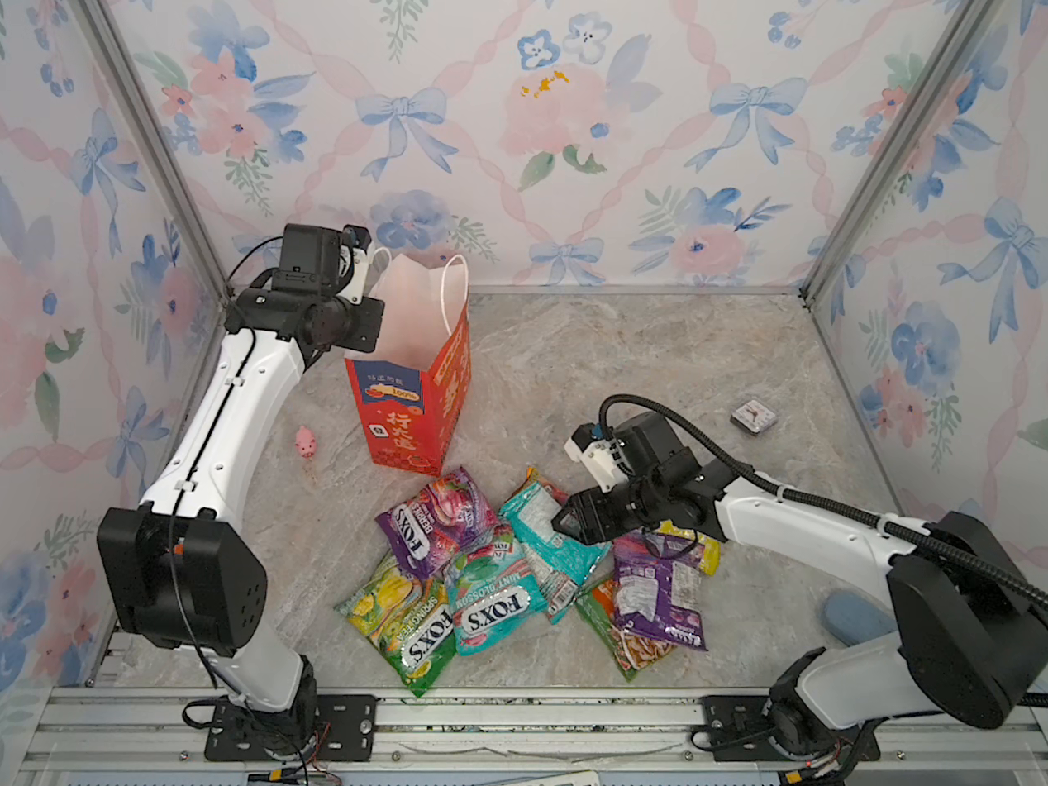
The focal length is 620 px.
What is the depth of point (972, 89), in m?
0.874
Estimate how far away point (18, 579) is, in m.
0.715
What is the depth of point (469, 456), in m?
0.998
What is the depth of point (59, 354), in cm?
78.3
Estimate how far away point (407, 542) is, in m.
0.870
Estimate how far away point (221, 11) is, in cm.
86.3
